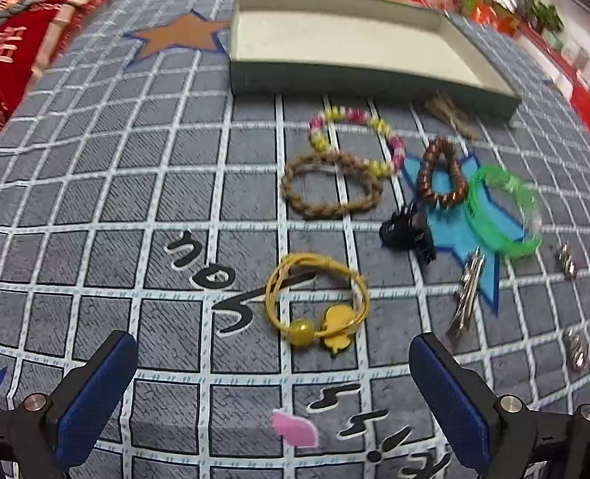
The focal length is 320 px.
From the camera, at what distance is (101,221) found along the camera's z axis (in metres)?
0.176

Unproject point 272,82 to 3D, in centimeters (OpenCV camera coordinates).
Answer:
(-1.6, -12.3, 23.3)

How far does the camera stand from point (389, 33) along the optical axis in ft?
1.102

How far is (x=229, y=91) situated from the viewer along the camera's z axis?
24.6cm

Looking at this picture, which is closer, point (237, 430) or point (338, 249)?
point (237, 430)

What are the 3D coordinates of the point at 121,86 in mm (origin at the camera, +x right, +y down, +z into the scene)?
(-158, -143, 244)

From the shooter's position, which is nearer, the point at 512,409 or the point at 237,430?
the point at 512,409

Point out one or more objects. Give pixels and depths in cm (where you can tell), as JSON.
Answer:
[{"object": "empty grey-green tray", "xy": [352, 83], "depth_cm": 23.9}, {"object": "yellow hair tie", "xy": [317, 300]}, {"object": "grey checked cloth", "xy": [110, 206], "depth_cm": 18.2}, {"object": "silver hair clip", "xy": [466, 291], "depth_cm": 17.3}, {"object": "green bangle", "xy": [504, 209]}, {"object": "brown bead bracelet", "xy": [442, 169]}]

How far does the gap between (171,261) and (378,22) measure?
39.6 centimetres

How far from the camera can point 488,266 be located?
188 mm

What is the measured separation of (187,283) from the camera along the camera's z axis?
0.164m

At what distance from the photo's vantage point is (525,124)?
285 millimetres

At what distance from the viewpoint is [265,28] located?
30.8 cm

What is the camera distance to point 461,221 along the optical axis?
0.666 ft

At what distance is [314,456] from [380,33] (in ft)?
1.373

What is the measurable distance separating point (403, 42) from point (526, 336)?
340mm

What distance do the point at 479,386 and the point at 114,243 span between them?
0.189 metres

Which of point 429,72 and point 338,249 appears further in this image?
point 429,72
